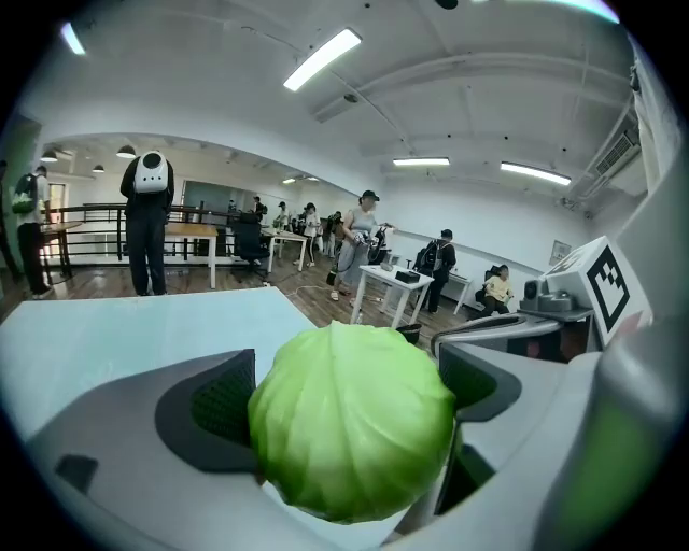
Question: Which is the more distant of the surface at x=404, y=219 and the surface at x=467, y=245?
Answer: the surface at x=404, y=219

Question: Which is the more distant of the surface at x=205, y=354 and the surface at x=436, y=216?
Answer: the surface at x=436, y=216

Question: Which is the more distant of the surface at x=356, y=144 and the surface at x=294, y=165?
Answer: the surface at x=356, y=144

